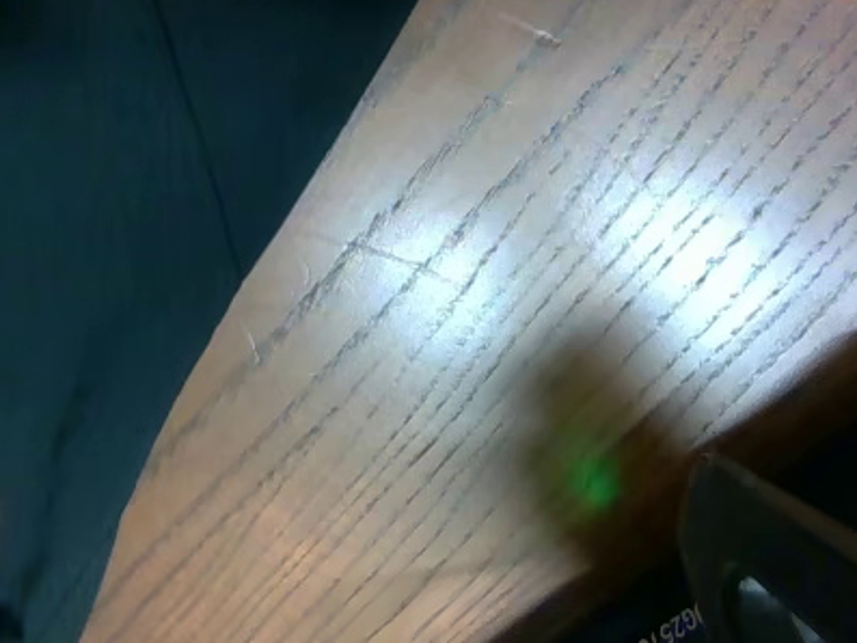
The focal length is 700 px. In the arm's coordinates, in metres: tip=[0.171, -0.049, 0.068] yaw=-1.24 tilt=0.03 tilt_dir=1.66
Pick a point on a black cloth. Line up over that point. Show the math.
Black cloth: at (29, 63)
Where the gripper would land: (349, 253)
Gap right in the image ≈ -0.072 m
Gap up in the image ≈ 0.045 m
Image right, in the arm's axes = (cos(yaw), sin(yaw)) = (cos(-1.24), sin(-1.24)) = (0.325, -0.946)
Image up, in the arm's axes = (-sin(yaw), cos(yaw)) = (0.946, 0.325)
Move = gap right × image right + gap up × image up = -0.072 × (0.325, -0.946) + 0.045 × (0.946, 0.325) = (0.019, 0.083) m
Goal = tip + move = (0.171, -0.049) + (0.019, 0.083) = (0.190, 0.034) m
Distance to move = √(0.019² + 0.083²) = 0.085 m
Lined up to begin with (within 0.02 m)? 0.085 ≥ 0.02, so no
